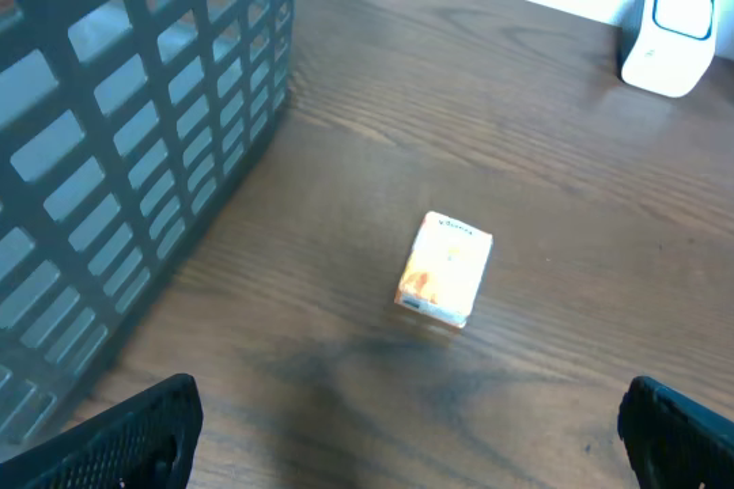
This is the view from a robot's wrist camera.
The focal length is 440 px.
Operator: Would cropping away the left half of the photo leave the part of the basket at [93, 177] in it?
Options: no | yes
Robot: no
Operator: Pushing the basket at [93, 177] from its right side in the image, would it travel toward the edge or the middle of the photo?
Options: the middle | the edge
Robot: the edge
